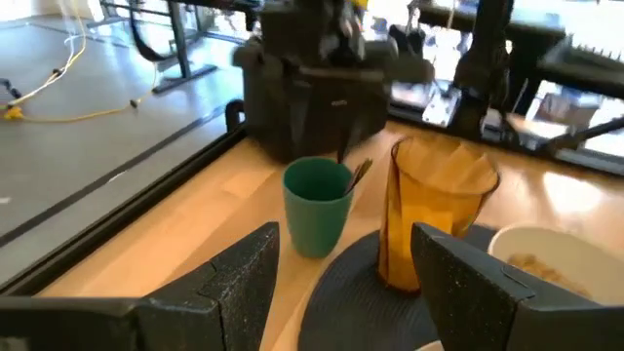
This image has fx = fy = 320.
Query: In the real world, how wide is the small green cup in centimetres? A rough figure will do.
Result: approx. 7 centimetres
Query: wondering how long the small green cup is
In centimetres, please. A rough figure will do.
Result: approx. 12 centimetres
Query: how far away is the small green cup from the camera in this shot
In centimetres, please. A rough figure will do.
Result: approx. 36 centimetres
